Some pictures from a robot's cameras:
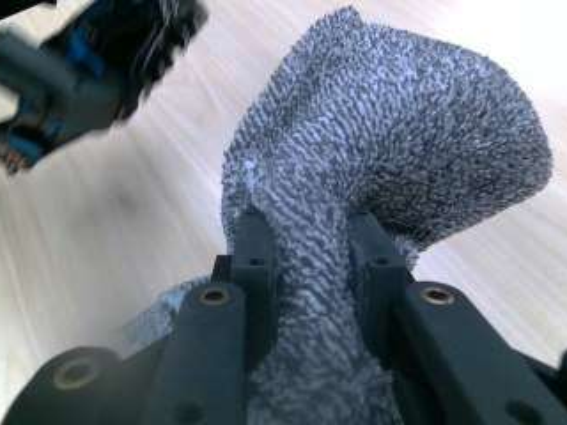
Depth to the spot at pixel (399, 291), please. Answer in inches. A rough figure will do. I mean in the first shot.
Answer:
3
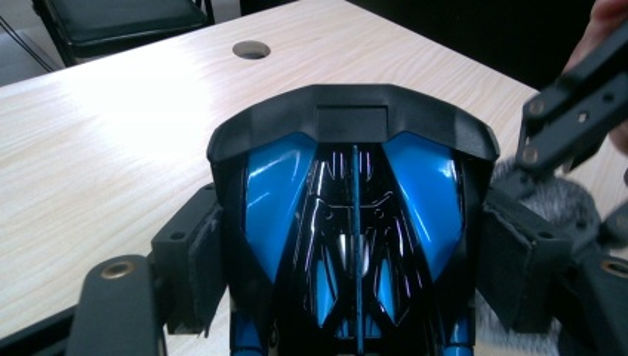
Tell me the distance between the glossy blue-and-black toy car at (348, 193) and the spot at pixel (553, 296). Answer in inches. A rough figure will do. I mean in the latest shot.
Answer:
2
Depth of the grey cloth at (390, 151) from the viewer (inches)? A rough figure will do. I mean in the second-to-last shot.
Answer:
4
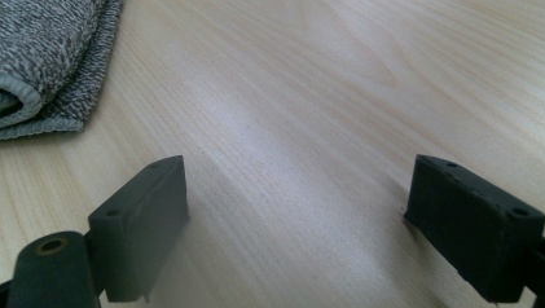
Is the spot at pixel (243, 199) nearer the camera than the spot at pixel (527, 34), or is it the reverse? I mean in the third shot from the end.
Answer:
spot at pixel (243, 199)
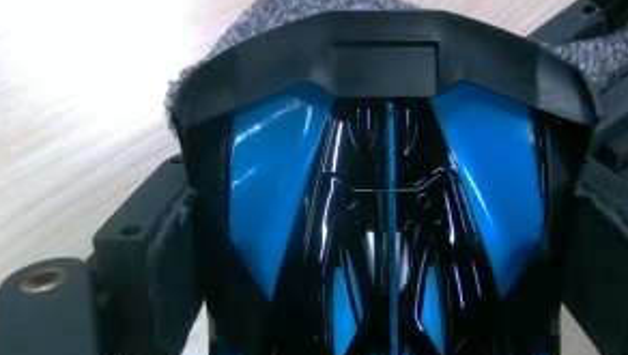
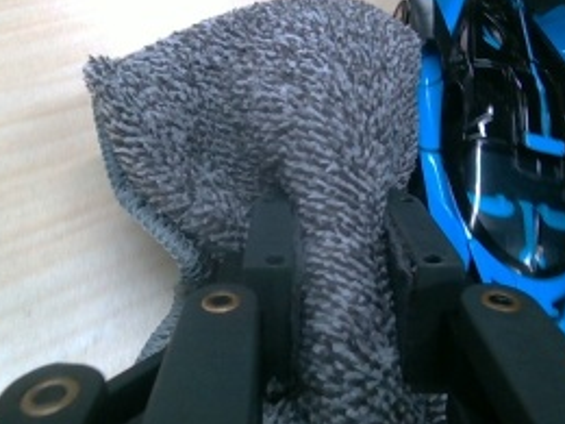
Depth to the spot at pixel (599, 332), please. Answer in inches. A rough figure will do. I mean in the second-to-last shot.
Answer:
3
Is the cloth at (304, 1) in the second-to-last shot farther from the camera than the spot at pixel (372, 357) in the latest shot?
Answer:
yes
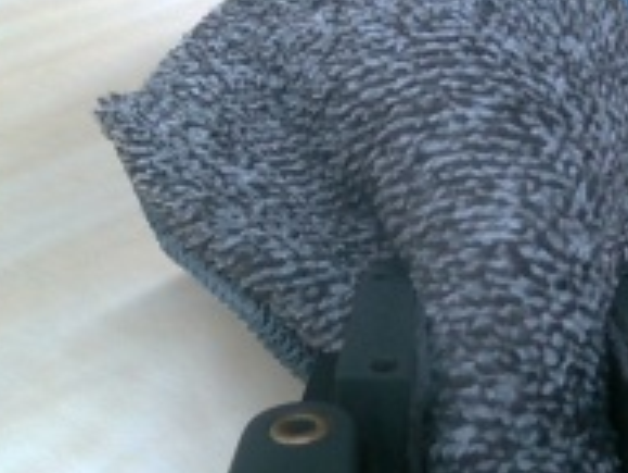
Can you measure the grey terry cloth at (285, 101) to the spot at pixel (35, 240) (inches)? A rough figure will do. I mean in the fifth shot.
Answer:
3
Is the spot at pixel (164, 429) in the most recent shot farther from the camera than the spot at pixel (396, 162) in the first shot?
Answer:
yes
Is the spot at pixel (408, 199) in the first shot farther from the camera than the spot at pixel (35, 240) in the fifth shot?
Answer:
no
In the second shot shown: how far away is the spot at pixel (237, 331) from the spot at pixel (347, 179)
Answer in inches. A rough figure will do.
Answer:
2
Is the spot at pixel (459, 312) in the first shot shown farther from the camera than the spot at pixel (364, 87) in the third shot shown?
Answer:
no
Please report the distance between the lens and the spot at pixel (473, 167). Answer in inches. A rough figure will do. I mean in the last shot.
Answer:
3
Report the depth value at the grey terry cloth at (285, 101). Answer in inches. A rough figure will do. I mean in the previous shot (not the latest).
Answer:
4
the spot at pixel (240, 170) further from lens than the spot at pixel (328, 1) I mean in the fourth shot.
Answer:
no
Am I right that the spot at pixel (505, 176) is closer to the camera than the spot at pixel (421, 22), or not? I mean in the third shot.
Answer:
yes
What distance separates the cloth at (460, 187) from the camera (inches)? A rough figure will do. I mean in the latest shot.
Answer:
3
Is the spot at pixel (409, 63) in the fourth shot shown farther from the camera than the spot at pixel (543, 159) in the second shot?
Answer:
no
